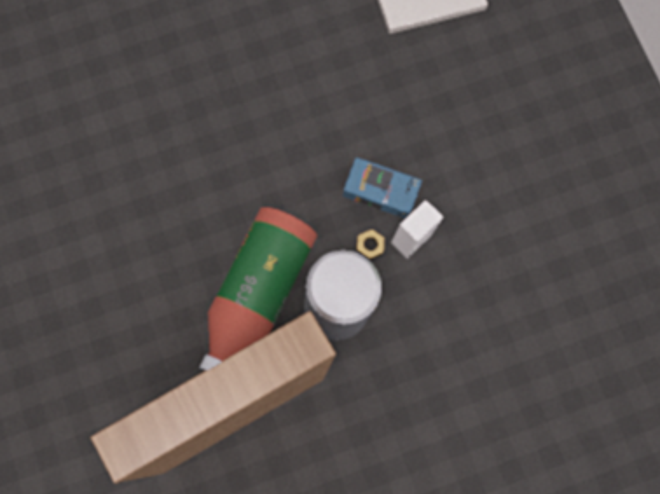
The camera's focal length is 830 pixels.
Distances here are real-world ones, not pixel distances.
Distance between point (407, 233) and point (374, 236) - 62 mm
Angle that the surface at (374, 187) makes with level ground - 0 degrees
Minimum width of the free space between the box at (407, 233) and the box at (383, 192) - 6 mm
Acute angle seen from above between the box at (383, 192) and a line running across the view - 20 degrees
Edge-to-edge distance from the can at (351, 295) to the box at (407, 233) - 58 mm
